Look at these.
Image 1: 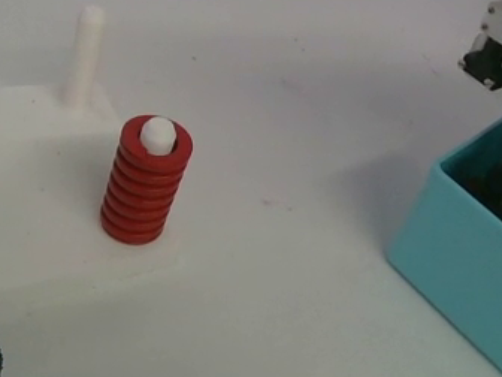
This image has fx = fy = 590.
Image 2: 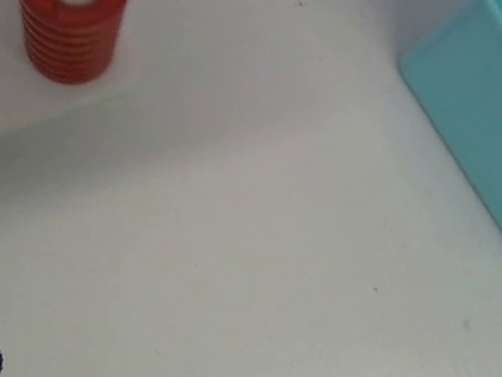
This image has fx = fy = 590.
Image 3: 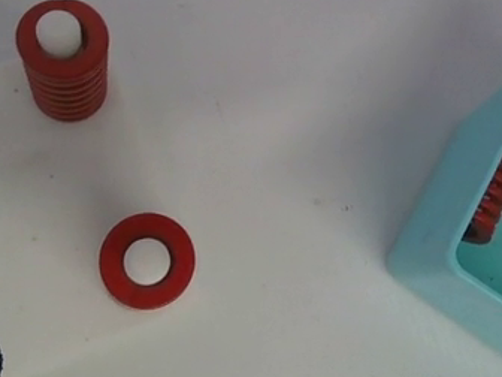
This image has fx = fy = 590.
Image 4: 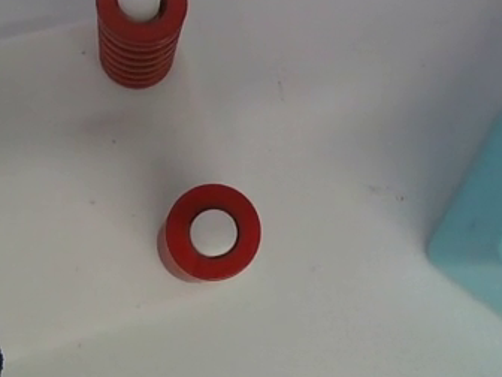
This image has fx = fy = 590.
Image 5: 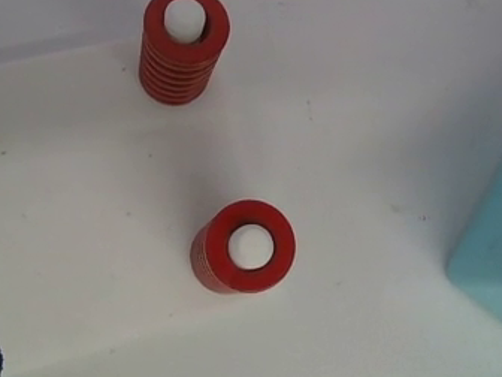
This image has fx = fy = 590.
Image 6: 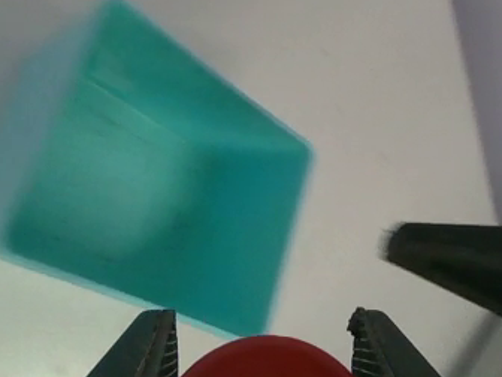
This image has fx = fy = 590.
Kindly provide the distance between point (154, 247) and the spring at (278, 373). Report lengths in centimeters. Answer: 24.6 cm
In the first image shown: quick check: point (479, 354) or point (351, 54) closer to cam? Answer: point (479, 354)
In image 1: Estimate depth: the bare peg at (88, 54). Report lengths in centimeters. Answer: 28.4 cm
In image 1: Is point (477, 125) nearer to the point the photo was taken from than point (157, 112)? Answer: no
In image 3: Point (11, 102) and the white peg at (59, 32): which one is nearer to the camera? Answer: the white peg at (59, 32)
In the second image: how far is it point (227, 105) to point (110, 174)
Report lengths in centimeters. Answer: 5.1 cm
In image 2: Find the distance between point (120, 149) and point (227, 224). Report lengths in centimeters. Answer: 4.8 cm
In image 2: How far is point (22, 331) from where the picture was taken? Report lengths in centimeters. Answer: 19.6 cm
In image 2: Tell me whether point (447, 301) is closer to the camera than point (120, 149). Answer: no
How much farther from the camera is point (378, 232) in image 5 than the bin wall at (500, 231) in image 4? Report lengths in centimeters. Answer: 6.5 cm
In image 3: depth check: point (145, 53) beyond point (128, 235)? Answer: yes
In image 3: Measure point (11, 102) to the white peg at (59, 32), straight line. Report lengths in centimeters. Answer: 6.1 cm
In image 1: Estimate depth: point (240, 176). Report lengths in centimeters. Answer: 33.4 cm
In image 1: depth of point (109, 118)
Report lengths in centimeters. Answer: 31.1 cm
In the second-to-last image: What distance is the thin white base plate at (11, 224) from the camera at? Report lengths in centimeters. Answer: 22.6 cm
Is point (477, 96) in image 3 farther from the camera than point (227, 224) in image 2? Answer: yes
